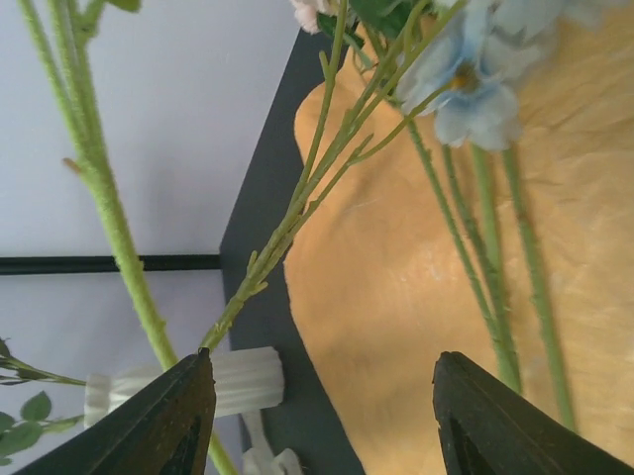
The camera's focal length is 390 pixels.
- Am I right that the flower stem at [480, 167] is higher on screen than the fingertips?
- Yes.
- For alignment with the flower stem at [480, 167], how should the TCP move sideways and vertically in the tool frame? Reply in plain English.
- Jog 9.0 centimeters to the right and 1.2 centimeters up.
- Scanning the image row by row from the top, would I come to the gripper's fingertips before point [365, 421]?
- Yes.
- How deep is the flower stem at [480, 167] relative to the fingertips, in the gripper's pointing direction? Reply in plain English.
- 14.6 centimeters more.
